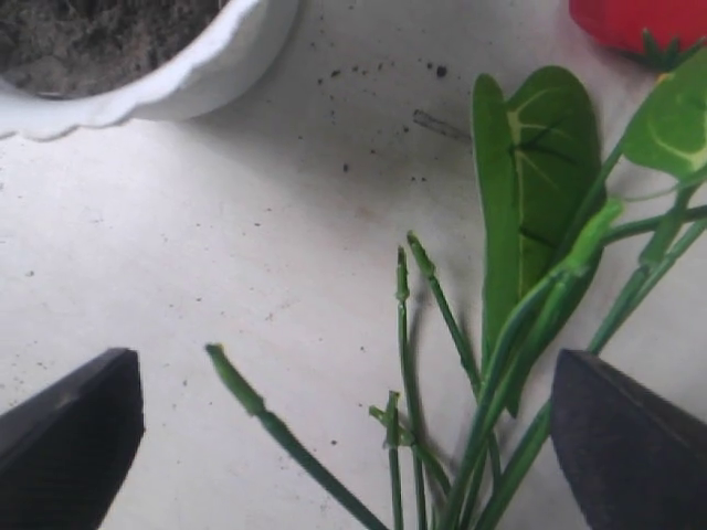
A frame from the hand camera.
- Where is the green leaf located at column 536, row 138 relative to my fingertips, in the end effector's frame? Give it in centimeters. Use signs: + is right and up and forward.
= 5.7, 4.3, 6.5
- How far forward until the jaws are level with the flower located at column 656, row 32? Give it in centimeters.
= 8.5
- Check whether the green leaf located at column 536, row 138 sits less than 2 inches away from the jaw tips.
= no
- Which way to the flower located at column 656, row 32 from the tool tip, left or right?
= right
